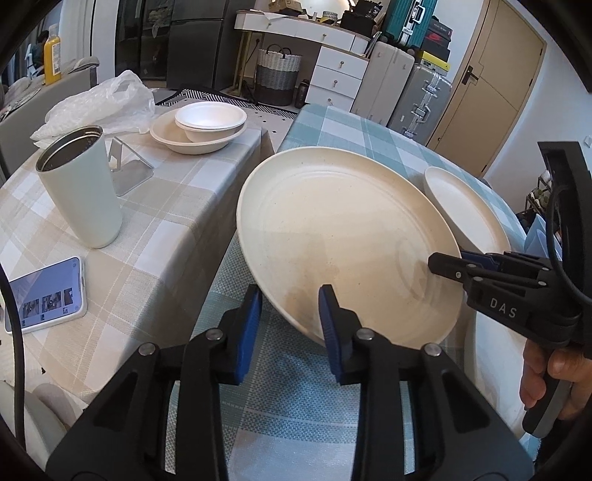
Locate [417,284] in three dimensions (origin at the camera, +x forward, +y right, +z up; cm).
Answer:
(17.9, 11.4, -4.7)

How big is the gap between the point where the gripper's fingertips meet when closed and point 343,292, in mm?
60

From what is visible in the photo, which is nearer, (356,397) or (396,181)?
(356,397)

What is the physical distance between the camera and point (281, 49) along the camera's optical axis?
5.996 feet

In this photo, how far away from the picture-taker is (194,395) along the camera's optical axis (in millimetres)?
46

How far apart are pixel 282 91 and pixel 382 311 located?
7.824 feet

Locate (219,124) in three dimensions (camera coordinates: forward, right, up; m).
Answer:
(0.494, -0.179, 0.266)

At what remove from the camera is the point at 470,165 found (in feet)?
8.095

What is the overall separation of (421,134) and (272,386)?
2.432 m

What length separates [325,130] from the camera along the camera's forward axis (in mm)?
429

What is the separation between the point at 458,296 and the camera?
145 millimetres

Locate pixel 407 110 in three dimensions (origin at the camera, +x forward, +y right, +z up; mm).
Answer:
(1744, 1118, 1176)

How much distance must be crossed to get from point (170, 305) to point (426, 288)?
1.134 feet

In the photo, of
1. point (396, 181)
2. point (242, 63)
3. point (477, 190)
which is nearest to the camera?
point (396, 181)

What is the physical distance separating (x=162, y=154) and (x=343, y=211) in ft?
1.434

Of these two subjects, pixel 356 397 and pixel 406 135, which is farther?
pixel 406 135

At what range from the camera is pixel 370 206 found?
0.234m

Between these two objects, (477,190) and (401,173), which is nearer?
(401,173)

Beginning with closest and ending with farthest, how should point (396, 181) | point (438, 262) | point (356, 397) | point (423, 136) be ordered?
point (356, 397) → point (438, 262) → point (396, 181) → point (423, 136)

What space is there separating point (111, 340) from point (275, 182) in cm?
27.8

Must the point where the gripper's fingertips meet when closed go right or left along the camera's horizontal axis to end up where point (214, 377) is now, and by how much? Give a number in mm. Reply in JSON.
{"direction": "left", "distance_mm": 24}

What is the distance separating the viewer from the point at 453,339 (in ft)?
0.596

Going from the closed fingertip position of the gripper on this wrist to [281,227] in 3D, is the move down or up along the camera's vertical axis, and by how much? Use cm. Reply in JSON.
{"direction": "up", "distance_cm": 3.9}

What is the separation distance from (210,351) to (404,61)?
2.353 m

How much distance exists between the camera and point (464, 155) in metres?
2.399

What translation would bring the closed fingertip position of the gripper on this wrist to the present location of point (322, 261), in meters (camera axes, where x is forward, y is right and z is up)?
(0.056, 0.026, 0.011)

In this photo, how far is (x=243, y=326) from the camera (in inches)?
3.19
